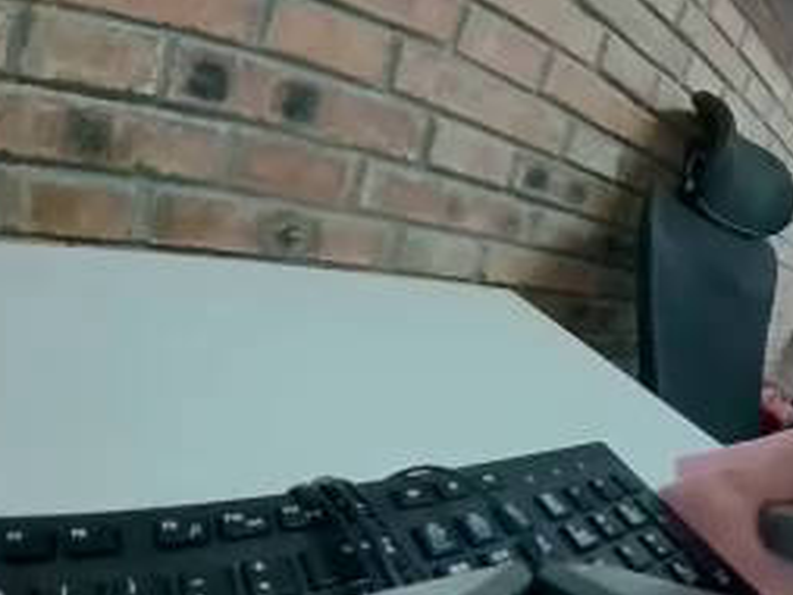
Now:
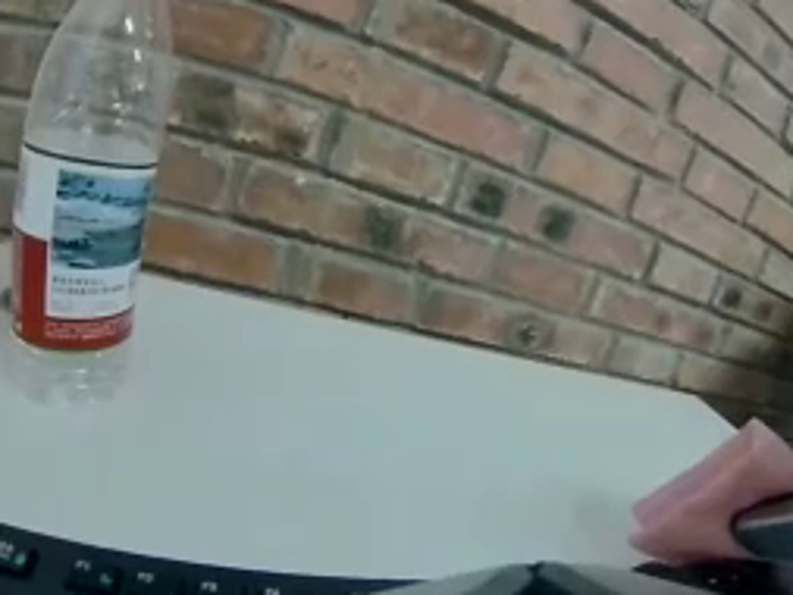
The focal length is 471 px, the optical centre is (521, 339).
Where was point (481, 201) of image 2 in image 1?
[199, 84]
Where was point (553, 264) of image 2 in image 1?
[303, 150]
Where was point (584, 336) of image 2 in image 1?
[360, 232]
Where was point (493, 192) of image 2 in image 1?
[213, 71]
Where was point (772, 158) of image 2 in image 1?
[567, 18]
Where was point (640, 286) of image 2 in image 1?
[419, 169]
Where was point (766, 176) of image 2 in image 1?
[561, 39]
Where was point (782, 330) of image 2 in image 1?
[603, 213]
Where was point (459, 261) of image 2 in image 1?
[185, 158]
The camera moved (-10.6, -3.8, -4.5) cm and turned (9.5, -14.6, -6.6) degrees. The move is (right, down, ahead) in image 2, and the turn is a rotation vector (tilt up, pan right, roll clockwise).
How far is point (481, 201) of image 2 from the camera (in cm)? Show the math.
Same point in image 1: (199, 84)
Lens distortion: too large to triangulate
Depth by eye: about 43.6 cm
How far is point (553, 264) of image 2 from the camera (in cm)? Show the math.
Same point in image 1: (303, 150)
Lens distortion: too large to triangulate
Depth by eye: about 49.2 cm
